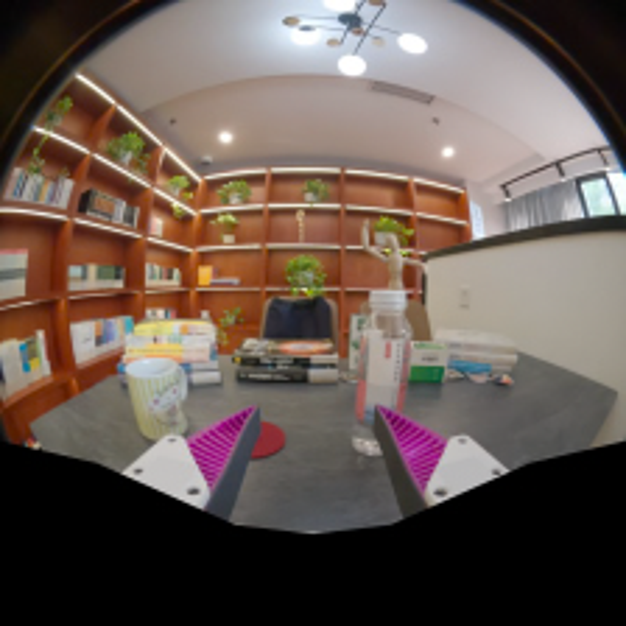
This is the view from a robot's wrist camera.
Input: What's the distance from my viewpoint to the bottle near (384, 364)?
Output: 0.23 m
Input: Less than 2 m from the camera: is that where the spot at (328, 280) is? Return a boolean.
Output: False
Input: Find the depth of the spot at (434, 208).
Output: 2.50 m
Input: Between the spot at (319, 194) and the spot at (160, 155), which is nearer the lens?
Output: The spot at (160, 155)
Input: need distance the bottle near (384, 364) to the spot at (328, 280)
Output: 2.40 m
